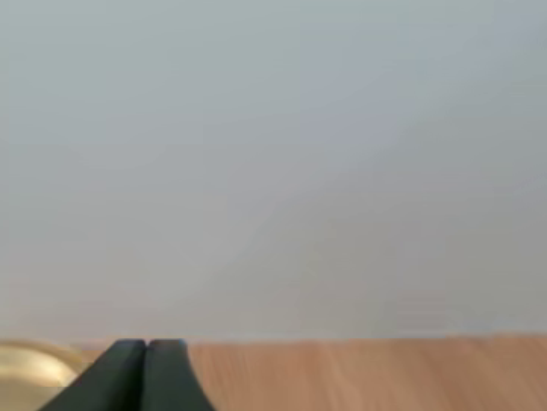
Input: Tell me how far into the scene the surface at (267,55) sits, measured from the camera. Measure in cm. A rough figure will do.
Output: Around 44 centimeters
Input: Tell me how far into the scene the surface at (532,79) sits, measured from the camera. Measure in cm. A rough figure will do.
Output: Around 47 centimeters
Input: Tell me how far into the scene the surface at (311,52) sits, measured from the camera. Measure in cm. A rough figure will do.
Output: Around 44 centimeters
